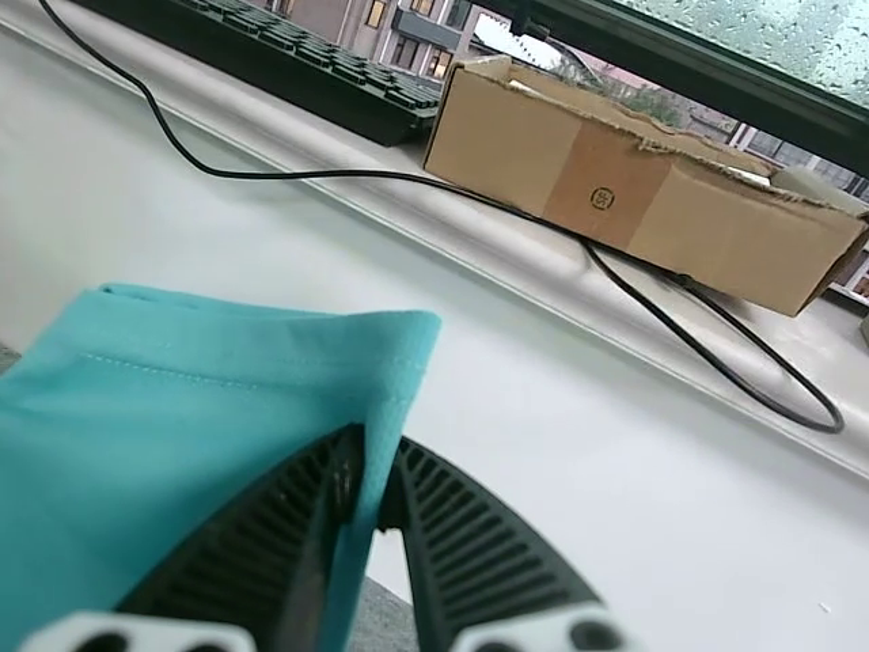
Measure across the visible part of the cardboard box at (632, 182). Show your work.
Real span: about 19.2 cm
Edges: (442, 105), (840, 266)
Span in pixels = sqrt((840 - 442)^2 + (266 - 105)^2) = 429 px
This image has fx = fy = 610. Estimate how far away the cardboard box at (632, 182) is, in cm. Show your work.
Depth = focal length * real span / span in pixels = 610 * 19.2 / 429 = 27.3 cm
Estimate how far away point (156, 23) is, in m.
0.320
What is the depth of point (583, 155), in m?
0.277
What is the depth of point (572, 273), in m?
0.287
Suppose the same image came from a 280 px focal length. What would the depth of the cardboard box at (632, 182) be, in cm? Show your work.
Depth = focal length * real span / span in pixels = 280 * 19.2 / 429 = 12.5 cm
